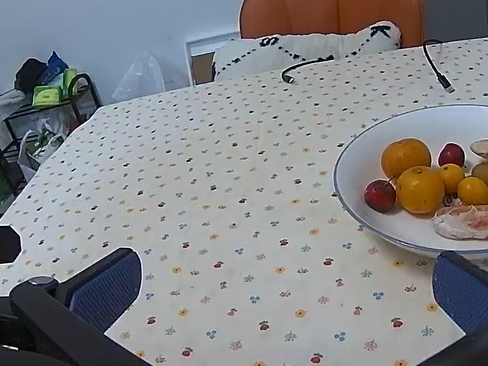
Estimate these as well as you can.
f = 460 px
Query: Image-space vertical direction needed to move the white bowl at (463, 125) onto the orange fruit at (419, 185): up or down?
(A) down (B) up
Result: A
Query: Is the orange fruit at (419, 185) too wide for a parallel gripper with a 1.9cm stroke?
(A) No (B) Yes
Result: B
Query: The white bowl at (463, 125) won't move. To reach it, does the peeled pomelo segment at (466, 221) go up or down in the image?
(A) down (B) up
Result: B
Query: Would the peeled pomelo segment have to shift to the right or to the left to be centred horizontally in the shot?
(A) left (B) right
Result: A
